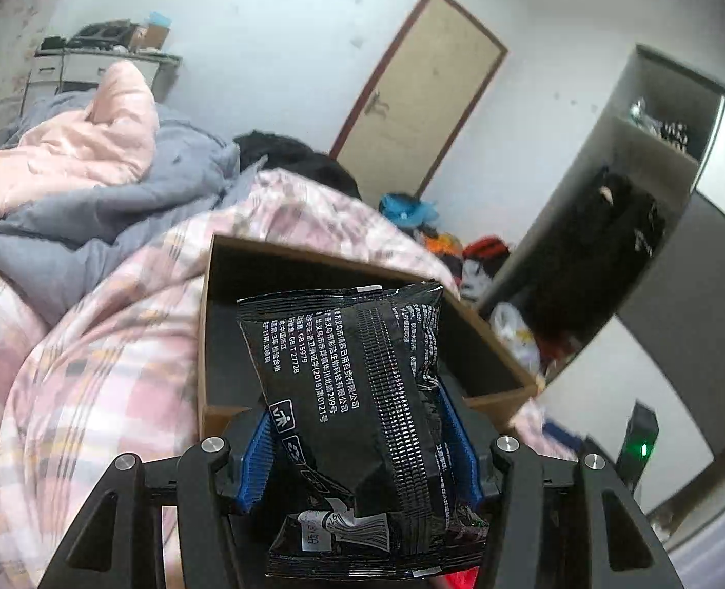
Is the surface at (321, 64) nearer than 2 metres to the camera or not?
yep

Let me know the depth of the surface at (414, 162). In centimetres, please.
212.7 centimetres

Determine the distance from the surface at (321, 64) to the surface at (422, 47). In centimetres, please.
67.1 centimetres

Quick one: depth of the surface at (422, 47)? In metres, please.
1.536 metres

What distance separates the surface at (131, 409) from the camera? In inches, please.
5.4 inches

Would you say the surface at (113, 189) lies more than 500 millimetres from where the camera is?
nope

